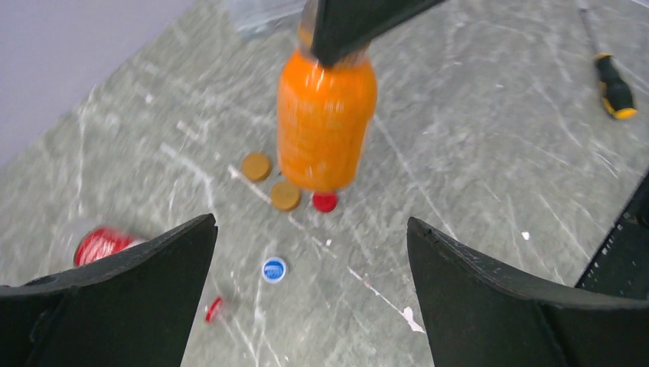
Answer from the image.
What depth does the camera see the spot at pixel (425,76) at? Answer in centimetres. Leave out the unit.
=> 49.1
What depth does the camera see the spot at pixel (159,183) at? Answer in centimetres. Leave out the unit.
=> 46.4
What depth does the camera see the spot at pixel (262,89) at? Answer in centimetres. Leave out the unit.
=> 50.3
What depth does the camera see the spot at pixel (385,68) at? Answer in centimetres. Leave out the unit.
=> 50.0
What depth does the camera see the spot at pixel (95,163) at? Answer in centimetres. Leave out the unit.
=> 48.2
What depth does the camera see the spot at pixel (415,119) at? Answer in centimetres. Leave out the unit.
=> 46.8
